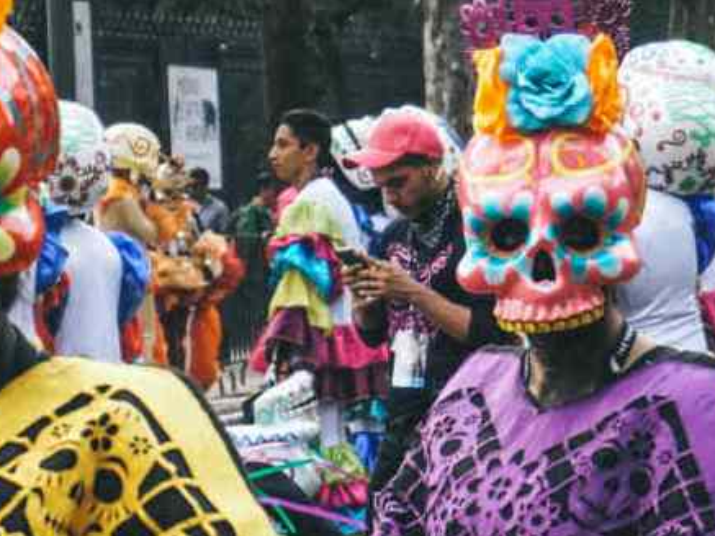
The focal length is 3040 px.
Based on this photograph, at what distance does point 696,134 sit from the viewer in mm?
8784

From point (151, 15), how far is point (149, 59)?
3.15 ft

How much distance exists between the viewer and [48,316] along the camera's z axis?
834 centimetres

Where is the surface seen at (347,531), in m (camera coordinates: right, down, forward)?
(-0.03, 0.75, 8.62)

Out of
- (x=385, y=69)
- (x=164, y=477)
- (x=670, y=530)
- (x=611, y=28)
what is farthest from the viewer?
(x=385, y=69)

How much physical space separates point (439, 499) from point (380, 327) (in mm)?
4072

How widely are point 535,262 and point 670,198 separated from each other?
3662mm

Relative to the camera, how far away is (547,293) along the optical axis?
4.93m

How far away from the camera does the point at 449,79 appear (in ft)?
62.8

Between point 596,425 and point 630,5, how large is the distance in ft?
4.58

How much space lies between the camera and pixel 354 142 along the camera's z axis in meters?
10.8

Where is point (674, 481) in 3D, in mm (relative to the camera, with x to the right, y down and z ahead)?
(502, 338, 4799)

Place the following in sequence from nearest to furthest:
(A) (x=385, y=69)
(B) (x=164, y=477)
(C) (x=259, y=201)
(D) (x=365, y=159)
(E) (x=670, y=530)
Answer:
(B) (x=164, y=477) → (E) (x=670, y=530) → (D) (x=365, y=159) → (C) (x=259, y=201) → (A) (x=385, y=69)

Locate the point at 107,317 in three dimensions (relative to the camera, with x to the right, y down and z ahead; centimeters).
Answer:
(-69, 14, 843)

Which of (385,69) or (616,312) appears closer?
(616,312)

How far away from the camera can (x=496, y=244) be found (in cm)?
503

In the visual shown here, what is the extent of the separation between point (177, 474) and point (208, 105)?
2100 cm

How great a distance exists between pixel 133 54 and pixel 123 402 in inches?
787

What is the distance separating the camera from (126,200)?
11195mm

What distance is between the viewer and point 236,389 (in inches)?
858

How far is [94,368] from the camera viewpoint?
11.0 ft

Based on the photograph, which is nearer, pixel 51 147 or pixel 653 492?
pixel 51 147

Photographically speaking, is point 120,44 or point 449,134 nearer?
point 449,134
